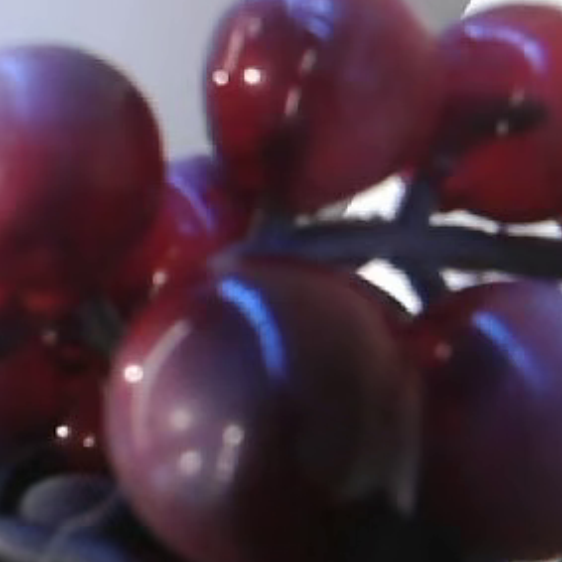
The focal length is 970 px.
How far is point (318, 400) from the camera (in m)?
0.070
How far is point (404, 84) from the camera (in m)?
0.089
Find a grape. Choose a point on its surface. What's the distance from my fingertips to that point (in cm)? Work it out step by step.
Where the fingertips would meet: at (137, 407), depth ≈ 12.1 cm
Grape: at (547, 400), depth ≈ 7.7 cm
Forward = object depth − fingertip depth = 7.7 − 12.1 = -4.4 cm
Right of the fingertips ≈ 3.3 cm
Down from the fingertips ≈ -1.0 cm
Total distance = √(forward² + right² + down²) = √((-4.4)² + 3.3² + (-1.0)²) = 5.6 cm
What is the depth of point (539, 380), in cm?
7.8
